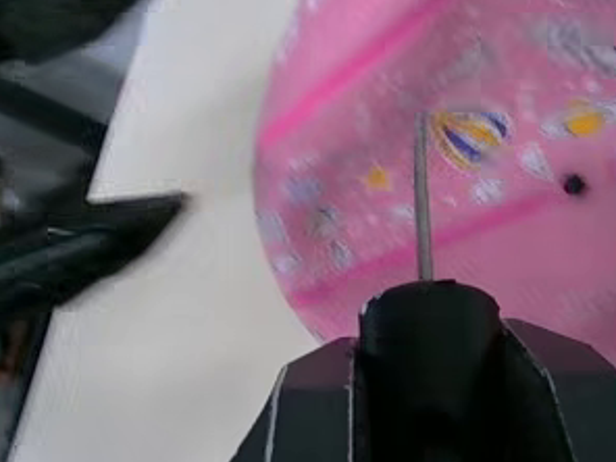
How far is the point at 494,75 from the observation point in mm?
191

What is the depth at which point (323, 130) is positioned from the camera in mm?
228

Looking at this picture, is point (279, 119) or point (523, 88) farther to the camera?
point (279, 119)

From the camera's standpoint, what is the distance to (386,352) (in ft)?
0.296

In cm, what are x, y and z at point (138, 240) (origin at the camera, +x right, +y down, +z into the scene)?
(-4.6, 0.3, 22.9)

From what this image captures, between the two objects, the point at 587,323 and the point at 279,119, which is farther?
the point at 279,119

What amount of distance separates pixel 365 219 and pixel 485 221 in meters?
0.040

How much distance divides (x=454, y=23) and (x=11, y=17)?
0.447 ft

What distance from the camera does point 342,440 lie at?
0.072m

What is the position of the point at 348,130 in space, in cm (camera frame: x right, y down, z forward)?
(1.1, -2.7, 22.4)

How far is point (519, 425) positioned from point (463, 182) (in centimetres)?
12.2

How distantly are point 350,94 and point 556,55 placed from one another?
0.060 meters

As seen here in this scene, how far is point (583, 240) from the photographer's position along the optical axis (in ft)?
0.594

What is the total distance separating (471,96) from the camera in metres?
0.196

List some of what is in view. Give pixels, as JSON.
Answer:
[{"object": "thin metal needle", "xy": [423, 200]}]

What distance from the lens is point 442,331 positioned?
3.55 inches

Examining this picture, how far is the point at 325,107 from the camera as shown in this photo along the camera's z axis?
8.61 inches
